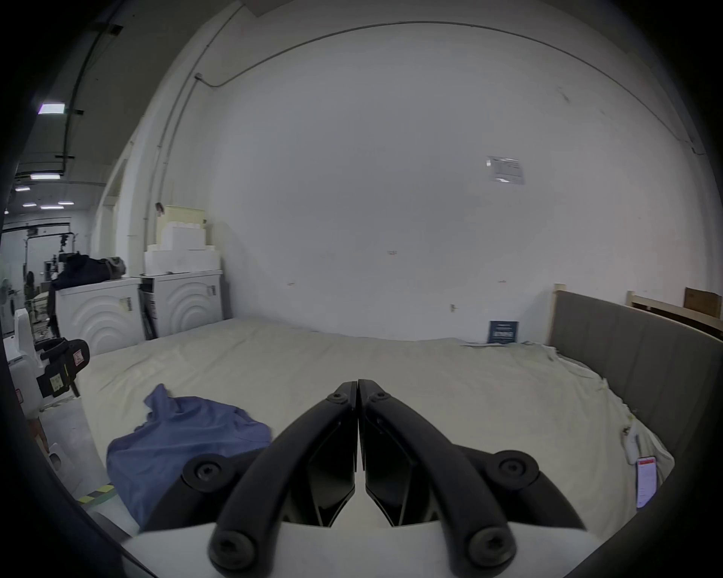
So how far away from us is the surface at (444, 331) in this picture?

Approx. 109.5 centimetres.

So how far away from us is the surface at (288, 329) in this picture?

Approx. 118.8 centimetres.

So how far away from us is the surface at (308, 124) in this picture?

Approx. 116.5 centimetres.

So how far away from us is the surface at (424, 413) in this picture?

Approx. 49.5 centimetres.

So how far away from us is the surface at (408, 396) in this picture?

Approx. 58.2 centimetres.

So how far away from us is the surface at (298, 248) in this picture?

Approx. 128.4 centimetres.

